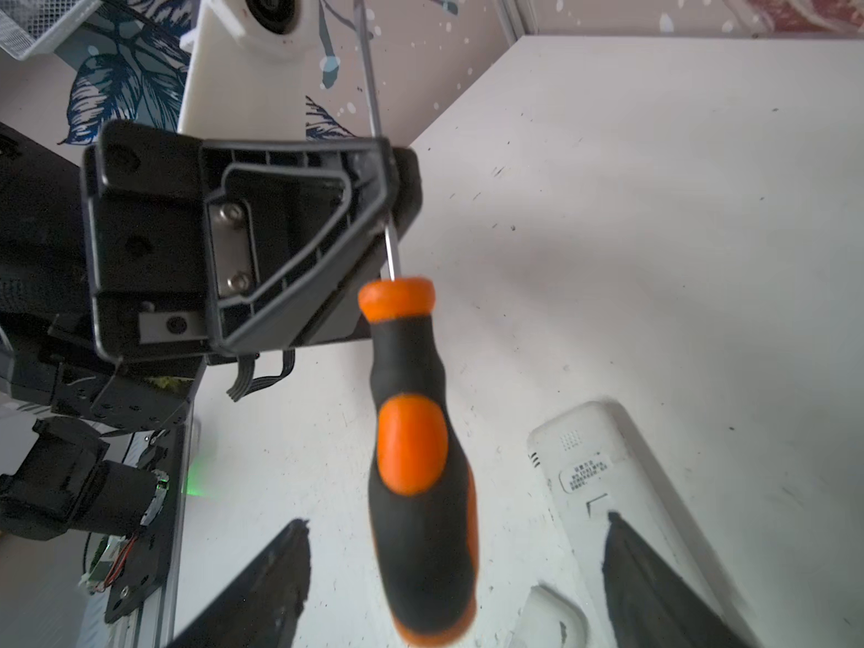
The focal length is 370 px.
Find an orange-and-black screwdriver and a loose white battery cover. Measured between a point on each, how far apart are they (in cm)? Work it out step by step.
Orange-and-black screwdriver: pixel (417, 447), depth ≈ 8.0 cm
Loose white battery cover: pixel (549, 624), depth ≈ 18.2 cm
Gap in the image plane ≈ 12.5 cm
Depth gap = 18.2 − 8.0 = 10.2 cm
Straight-line distance = √(gap in the image plane² + depth gap²) = √(12.5² + 10.2²) = 16.1 cm
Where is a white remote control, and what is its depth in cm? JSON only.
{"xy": [606, 475], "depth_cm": 19.7}
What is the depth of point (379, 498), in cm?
8.1
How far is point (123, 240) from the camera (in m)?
0.115
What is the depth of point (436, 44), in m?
0.600
